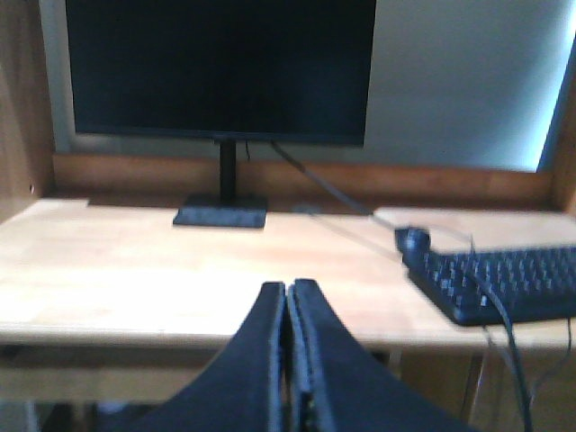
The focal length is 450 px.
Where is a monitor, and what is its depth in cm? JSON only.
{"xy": [222, 71], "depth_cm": 79.6}
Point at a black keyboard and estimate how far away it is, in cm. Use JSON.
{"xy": [533, 281], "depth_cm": 66.2}
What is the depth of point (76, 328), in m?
0.527
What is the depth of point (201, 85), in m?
0.803
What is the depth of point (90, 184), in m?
1.010
